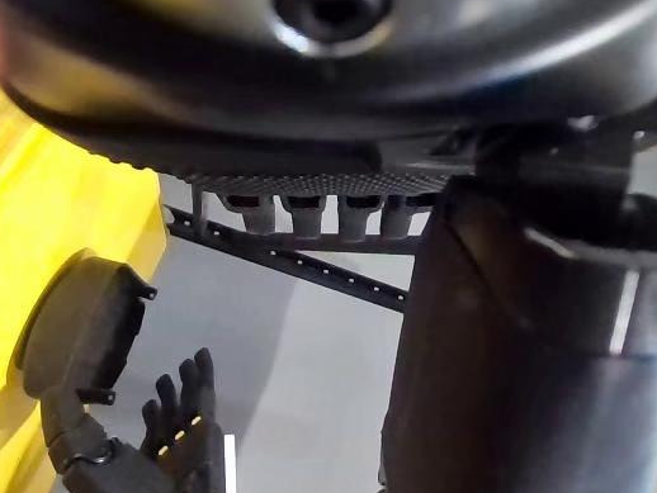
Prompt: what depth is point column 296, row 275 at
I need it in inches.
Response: approx. 28 inches

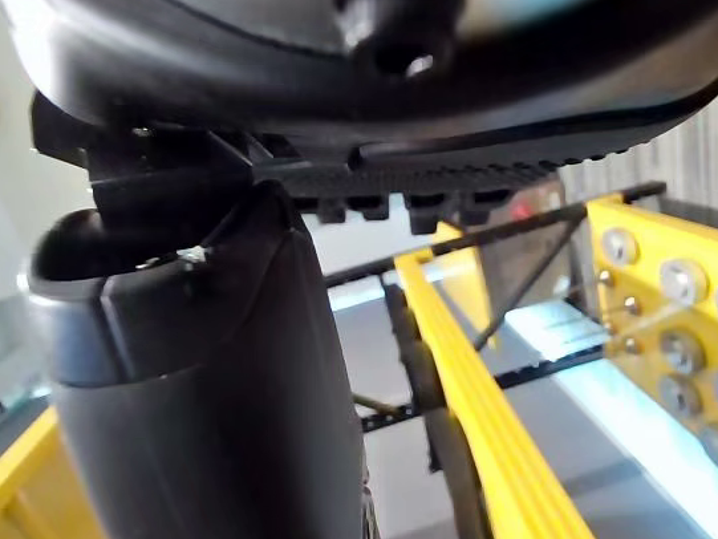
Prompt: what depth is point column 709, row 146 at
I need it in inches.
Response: approx. 32 inches

